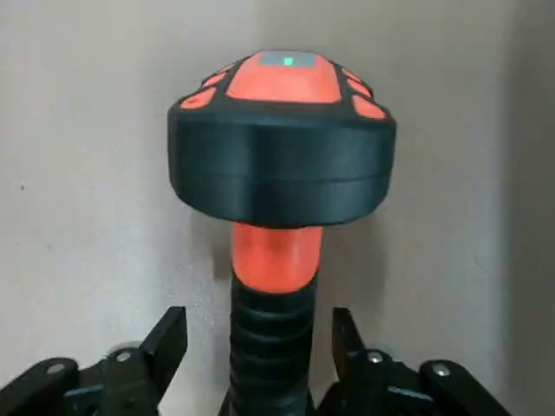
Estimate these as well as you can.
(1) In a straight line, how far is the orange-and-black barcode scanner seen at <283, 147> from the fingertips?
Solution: about 97 millimetres
